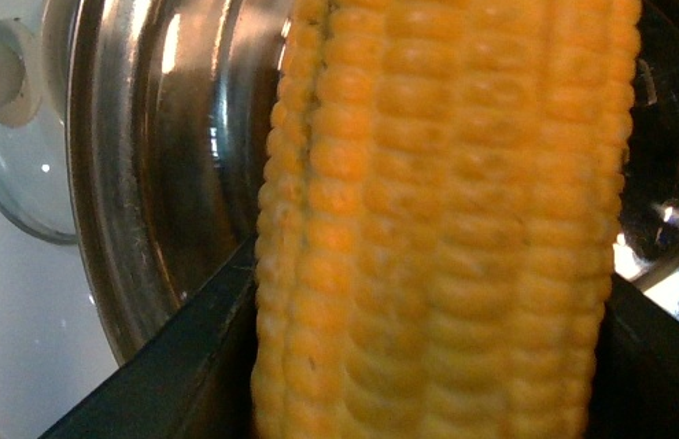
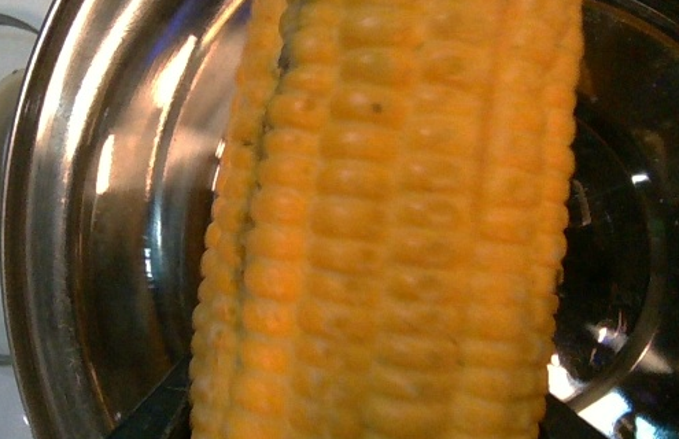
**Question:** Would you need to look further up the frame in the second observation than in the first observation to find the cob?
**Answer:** No.

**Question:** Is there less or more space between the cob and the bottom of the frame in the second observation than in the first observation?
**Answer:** Less.

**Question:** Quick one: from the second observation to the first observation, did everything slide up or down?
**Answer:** Up.

